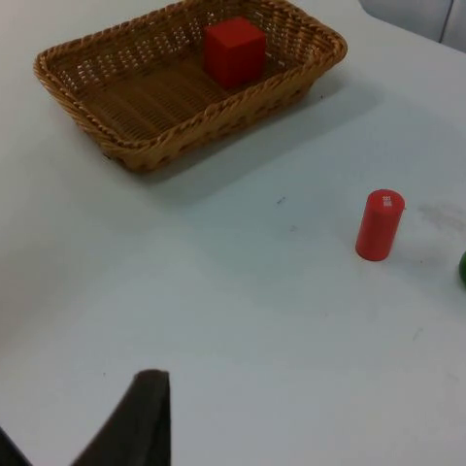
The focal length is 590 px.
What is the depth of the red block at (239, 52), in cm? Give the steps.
True size ~ 6.5 cm
Endpoints: (205, 52), (264, 52)
Size in pixels = 264 - 205 = 59 px
Depth = focal length * true size / size in pixels = 590 * 6.5 / 59 = 65.0 cm
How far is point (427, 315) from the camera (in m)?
0.48
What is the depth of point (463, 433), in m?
0.41
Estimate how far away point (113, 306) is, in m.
0.49
